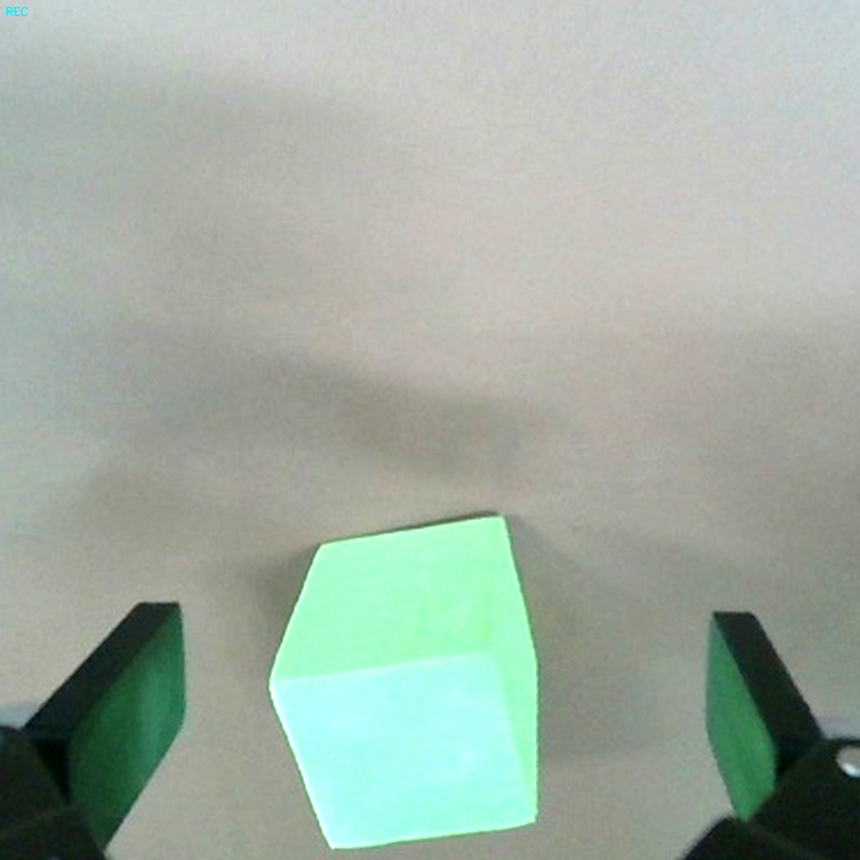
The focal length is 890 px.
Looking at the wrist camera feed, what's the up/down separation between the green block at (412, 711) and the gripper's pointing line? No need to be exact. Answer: Down by 4 centimetres.
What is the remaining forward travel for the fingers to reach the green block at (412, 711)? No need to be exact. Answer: 5 centimetres.
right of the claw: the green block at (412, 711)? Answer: Nope.
